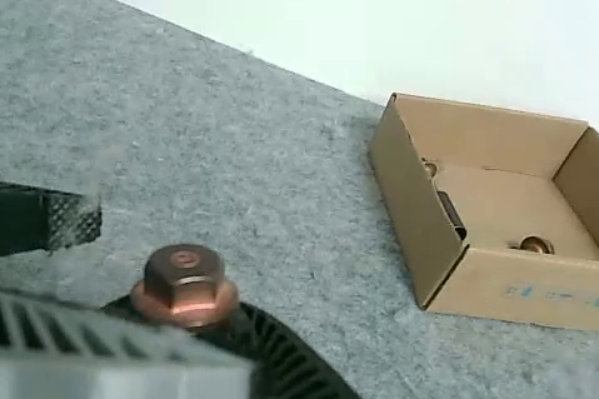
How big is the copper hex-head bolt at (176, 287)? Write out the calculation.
Real size ≈ 2.0 cm
Edges: (131, 299), (225, 276)
Apparent size = sqrt((225 - 131)^2 + (299 - 276)^2) = 97 px
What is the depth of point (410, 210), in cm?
33.1
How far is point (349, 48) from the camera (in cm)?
46.5
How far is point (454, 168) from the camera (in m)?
0.426
